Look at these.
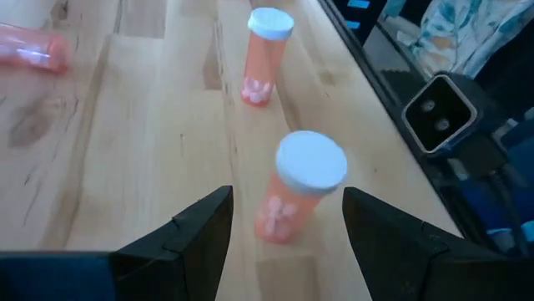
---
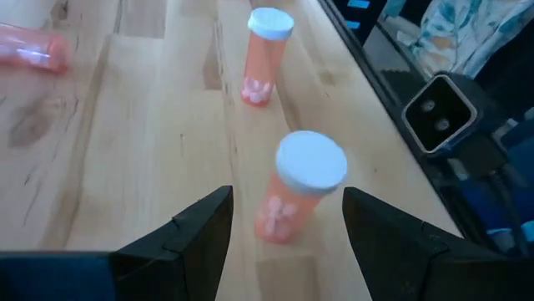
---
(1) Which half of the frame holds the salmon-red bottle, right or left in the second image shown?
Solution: left
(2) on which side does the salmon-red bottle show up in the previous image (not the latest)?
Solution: left
